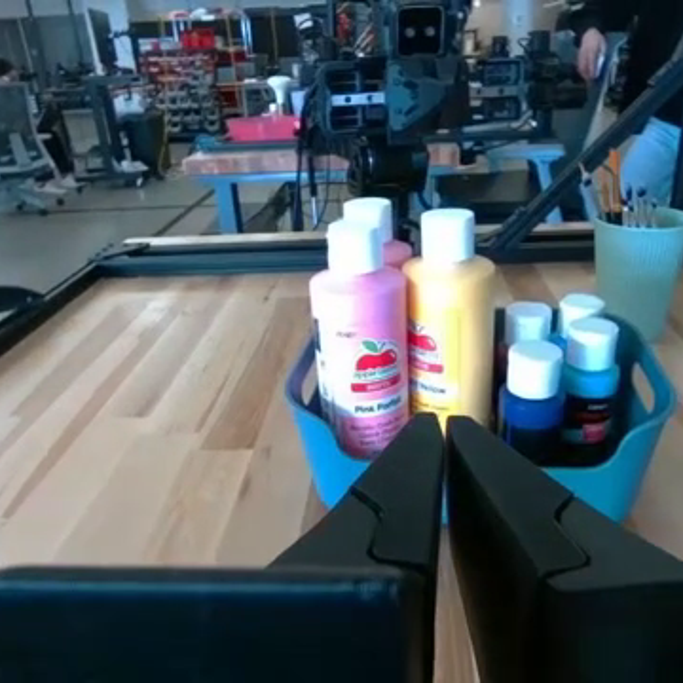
In the photo, is the green cup further right or further left than the yellow bottle seen at (450, 276)?
Answer:
Right
Tell me whether the pink bottle seen at (357, 291) has to head closer to the camera or farther from the camera to reach the green cup.
Answer:
Farther
is the pink bottle seen at (357, 291) more than 2 centimeters across
Answer:
Yes
